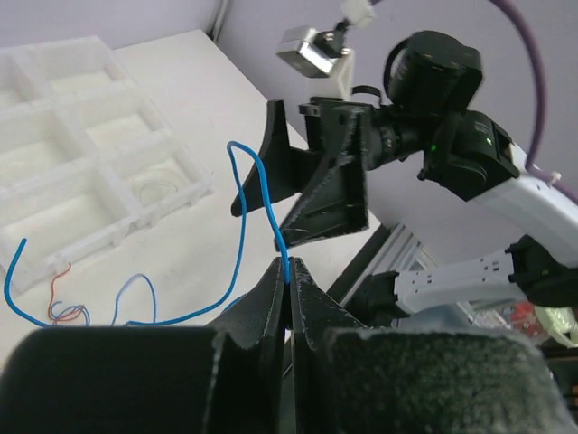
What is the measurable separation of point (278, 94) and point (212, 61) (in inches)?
7.36

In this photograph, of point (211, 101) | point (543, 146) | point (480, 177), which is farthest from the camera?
point (211, 101)

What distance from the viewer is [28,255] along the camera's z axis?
522 mm

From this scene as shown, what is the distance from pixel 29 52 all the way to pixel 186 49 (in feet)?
1.15

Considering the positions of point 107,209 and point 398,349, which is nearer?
point 398,349

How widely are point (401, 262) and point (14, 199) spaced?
78.0 centimetres

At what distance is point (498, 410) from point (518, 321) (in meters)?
1.04

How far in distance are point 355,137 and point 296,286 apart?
7.25 inches

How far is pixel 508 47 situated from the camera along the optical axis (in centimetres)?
61.3

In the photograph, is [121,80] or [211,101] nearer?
[121,80]

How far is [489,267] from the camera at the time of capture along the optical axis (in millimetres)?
523

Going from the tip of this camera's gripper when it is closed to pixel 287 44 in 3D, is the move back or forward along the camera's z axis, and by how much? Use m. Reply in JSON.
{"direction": "forward", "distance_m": 0.138}

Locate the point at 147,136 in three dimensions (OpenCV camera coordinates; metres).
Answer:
(-0.257, -0.153, 0.630)

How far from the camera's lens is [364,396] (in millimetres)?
29

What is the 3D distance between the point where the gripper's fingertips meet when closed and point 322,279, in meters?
0.62

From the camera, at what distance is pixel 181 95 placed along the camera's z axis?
0.79 meters

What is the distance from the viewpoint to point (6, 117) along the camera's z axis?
0.53 metres

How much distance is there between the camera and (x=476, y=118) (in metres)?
0.35

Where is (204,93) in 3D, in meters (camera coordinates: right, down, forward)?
(-0.204, -0.303, 0.830)

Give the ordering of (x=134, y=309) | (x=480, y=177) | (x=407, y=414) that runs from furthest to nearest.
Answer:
(x=134, y=309), (x=480, y=177), (x=407, y=414)

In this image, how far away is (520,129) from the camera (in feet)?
2.19

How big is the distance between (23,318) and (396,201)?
31.49 inches

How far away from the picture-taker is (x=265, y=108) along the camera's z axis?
90.0 cm

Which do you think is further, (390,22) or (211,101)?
(211,101)

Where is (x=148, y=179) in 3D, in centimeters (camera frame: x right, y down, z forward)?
(-26.9, -8.1, 66.5)

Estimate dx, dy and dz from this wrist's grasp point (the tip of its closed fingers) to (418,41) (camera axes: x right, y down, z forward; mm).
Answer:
(107, -167, 140)

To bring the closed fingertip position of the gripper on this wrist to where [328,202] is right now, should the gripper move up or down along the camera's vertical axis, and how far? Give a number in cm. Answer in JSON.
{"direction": "up", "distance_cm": 3.4}
